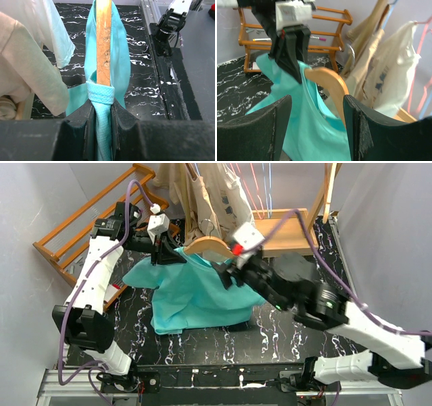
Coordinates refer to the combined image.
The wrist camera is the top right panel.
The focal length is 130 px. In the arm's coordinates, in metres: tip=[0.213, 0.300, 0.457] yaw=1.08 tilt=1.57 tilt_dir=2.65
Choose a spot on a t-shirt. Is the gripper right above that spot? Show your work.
T-shirt: pixel (307, 131)
Where the gripper would land: (293, 160)
Error right in the picture ≈ 0.022 m
Error up in the picture ≈ 0.044 m
Picture right, in the arm's axes = (cos(yaw), sin(yaw)) = (cos(1.08), sin(1.08)) = (0.471, 0.882)
Picture up, in the arm's axes = (-sin(yaw), cos(yaw)) = (-0.882, 0.471)
Move = error right × picture right + error up × picture up = 0.022 × (0.471, 0.882) + 0.044 × (-0.882, 0.471) = (-0.028, 0.040) m
New position = tip + move = (0.213, 0.300) + (-0.028, 0.040) = (0.185, 0.340) m
Distance to move = √((-0.028)² + 0.040²) = 0.049 m
Lined up (within 0.02 m)? 0.049 ≥ 0.02, so no
